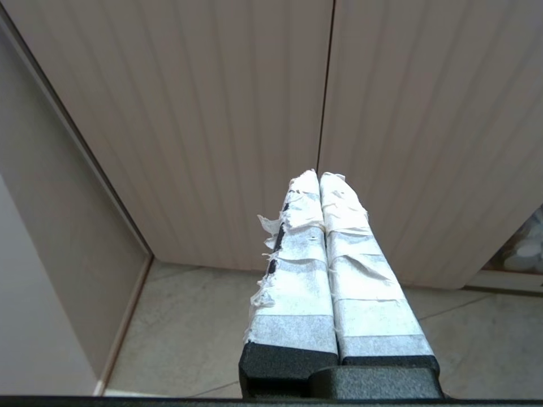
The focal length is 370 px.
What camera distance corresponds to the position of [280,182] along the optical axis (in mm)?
688

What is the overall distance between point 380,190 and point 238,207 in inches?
11.38

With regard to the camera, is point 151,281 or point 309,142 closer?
point 309,142

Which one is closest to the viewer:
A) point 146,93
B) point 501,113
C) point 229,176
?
point 501,113

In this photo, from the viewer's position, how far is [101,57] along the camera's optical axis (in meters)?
0.516

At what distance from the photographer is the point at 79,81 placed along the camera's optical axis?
1.819ft

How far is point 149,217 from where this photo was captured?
33.67 inches

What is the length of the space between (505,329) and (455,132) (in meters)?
0.690

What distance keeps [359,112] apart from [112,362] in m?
0.830

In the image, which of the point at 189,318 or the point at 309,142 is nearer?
the point at 309,142

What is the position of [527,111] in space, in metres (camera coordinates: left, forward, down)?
(-0.350, 0.490, -0.127)

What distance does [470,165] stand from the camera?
0.589 m

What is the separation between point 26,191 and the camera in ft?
2.003

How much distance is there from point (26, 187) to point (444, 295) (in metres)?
1.002

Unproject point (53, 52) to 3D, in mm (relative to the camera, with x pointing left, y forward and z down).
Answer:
(297, 520, -207)

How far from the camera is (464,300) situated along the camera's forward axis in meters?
0.999

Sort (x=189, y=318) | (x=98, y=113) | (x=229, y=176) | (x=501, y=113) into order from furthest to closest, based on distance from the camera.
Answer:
(x=189, y=318)
(x=229, y=176)
(x=98, y=113)
(x=501, y=113)

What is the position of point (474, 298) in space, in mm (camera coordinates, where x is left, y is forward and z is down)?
(-565, 1000, 264)

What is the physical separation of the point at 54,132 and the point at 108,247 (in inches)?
12.13

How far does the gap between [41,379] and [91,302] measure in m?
0.171

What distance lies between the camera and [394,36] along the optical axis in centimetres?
43.3

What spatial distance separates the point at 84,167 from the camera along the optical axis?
0.754 m

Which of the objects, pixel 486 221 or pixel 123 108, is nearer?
pixel 123 108
